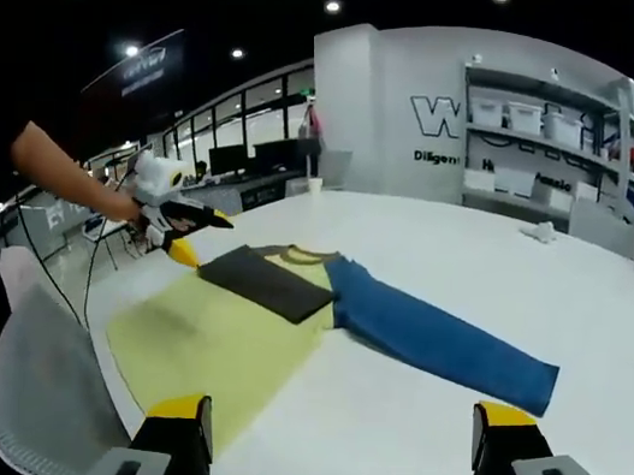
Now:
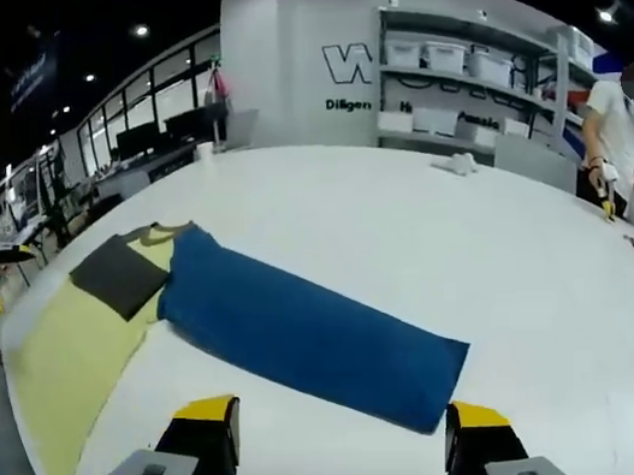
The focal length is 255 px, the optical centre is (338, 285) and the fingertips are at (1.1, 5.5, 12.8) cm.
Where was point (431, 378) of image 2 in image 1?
[535, 389]
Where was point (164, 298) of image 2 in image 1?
[340, 311]
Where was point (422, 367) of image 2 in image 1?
[530, 381]
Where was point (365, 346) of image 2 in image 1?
[495, 362]
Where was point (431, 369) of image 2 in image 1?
[535, 383]
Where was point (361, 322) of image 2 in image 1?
[488, 344]
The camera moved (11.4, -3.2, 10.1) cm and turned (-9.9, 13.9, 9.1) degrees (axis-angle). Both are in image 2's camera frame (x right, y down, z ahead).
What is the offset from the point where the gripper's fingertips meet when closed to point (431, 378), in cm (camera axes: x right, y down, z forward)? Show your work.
Match in image 1: (535, 389)
Lens distortion: too large to triangulate
Depth ~ 18.0 cm
Right of the camera ~ 7.2 cm
Down from the camera ~ 7.2 cm
From the fingertips = (right, down, depth) - fingertips = (7.2, 7.2, 18.0) - (1.1, 5.5, 12.8) = (6.1, 1.7, 5.2) cm
Between the fingers? no
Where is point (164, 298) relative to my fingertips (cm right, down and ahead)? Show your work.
Match in image 1: (340, 311)
Lens distortion: too large to triangulate
Depth ~ 23.7 cm
Right of the camera ~ -19.5 cm
Down from the camera ~ 1.4 cm
From the fingertips = (right, down, depth) - fingertips = (-19.5, 1.4, 23.7) - (1.1, 5.5, 12.8) = (-20.6, -4.1, 10.9) cm
Between the fingers? no
